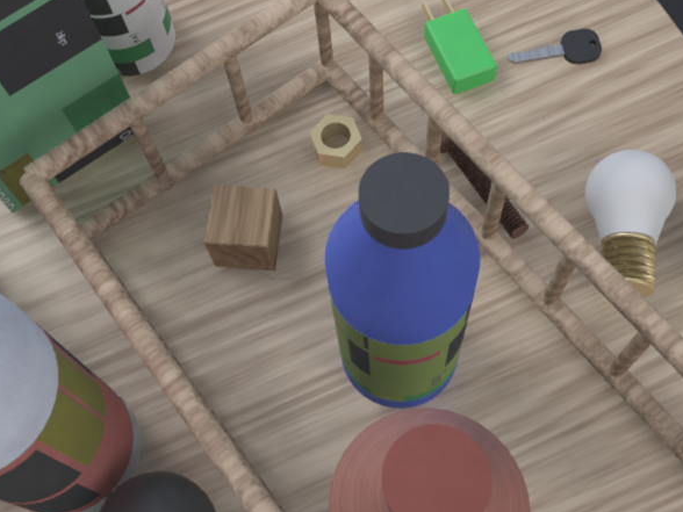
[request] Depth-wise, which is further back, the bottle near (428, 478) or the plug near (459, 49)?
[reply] plug
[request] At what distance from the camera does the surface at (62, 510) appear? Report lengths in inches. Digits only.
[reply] 16.1
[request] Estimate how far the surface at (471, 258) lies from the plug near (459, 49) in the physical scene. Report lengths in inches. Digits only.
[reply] 8.5
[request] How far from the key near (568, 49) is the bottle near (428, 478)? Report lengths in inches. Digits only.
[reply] 13.7
